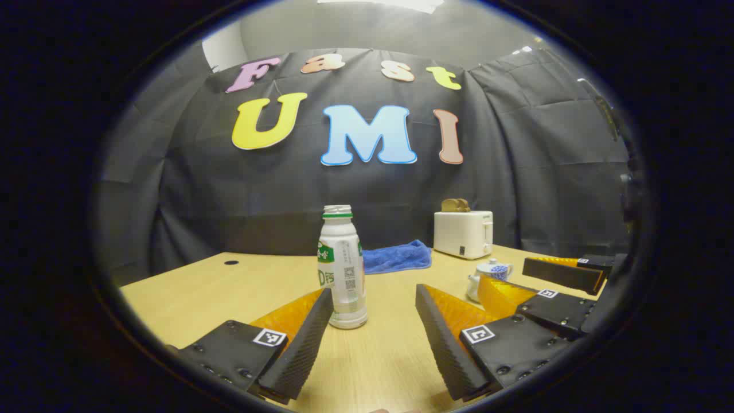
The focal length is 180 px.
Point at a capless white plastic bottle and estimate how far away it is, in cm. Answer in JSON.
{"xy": [342, 267], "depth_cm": 20.9}
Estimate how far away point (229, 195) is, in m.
0.61
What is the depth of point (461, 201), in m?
0.57
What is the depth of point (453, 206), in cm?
58.6
